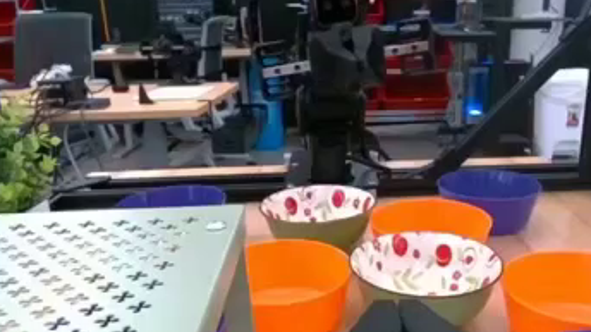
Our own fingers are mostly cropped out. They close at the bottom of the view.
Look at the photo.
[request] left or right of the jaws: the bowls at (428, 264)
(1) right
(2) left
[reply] 1
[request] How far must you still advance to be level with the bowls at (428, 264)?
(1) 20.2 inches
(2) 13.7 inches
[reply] 2
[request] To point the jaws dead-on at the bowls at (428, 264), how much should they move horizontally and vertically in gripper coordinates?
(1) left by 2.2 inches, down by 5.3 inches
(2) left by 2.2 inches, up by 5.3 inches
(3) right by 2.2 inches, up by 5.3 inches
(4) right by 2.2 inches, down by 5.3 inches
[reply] 4
